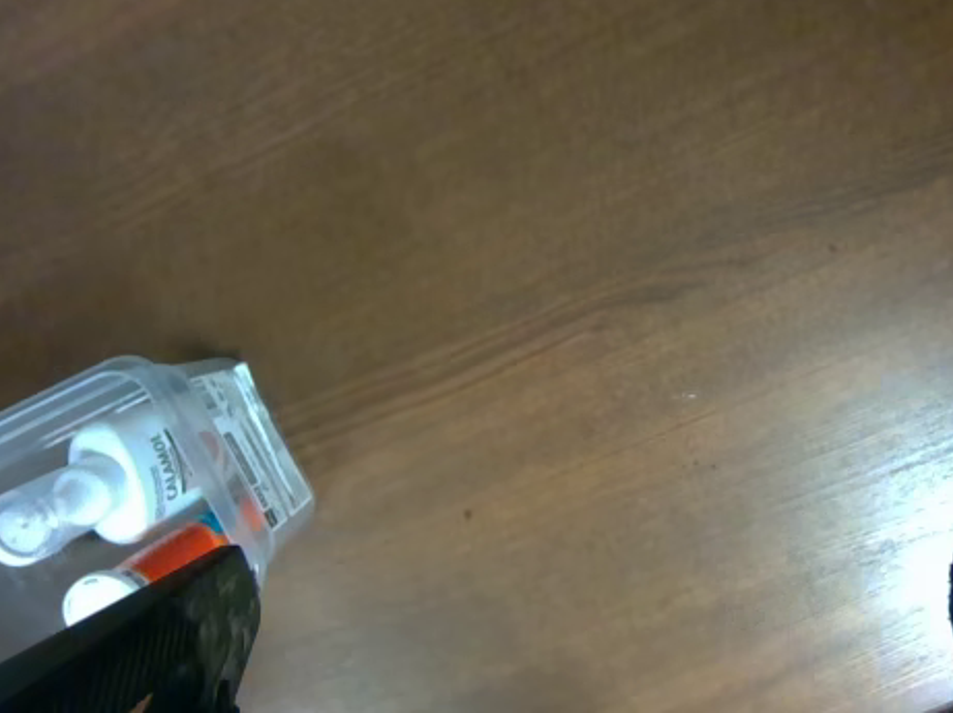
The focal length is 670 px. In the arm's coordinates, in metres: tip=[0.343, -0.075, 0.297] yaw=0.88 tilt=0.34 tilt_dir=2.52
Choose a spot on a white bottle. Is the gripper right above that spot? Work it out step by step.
White bottle: pixel (125, 486)
Where the gripper would land: (591, 350)
Offset right in the picture ≈ -0.217 m
Offset up in the picture ≈ -0.056 m
Picture right, in the arm's axes = (cos(yaw), sin(yaw)) = (cos(0.88), sin(0.88)) = (0.637, 0.771)
Picture up, in the arm's axes = (-sin(yaw), cos(yaw)) = (-0.771, 0.637)
Move = offset right × picture right + offset up × picture up = -0.217 × (0.637, 0.771) + (-0.056) × (-0.771, 0.637) = (-0.095, -0.203) m
New position = tip + move = (0.343, -0.075) + (-0.095, -0.203) = (0.248, -0.278) m
Length of the move = √((-0.095)² + (-0.203)²) = 0.224 m
Lined up (within 0.02 m)? 0.224 ≥ 0.02, so no
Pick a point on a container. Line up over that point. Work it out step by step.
Container: pixel (185, 410)
Where the gripper would land: (591, 350)
Offset right in the picture ≈ -0.196 m
Offset up in the picture ≈ -0.022 m
Picture right, in the arm's axes = (cos(yaw), sin(yaw)) = (cos(0.88), sin(0.88)) = (0.637, 0.771)
Picture up, in the arm's axes = (-sin(yaw), cos(yaw)) = (-0.771, 0.637)
Move = offset right × picture right + offset up × picture up = -0.196 × (0.637, 0.771) + (-0.022) × (-0.771, 0.637) = (-0.108, -0.165) m
New position = tip + move = (0.343, -0.075) + (-0.108, -0.165) = (0.235, -0.240) m
Length of the move = √((-0.108)² + (-0.165)²) = 0.197 m
Lined up before moving (within 0.02 m)? 0.197 ≥ 0.02, so no
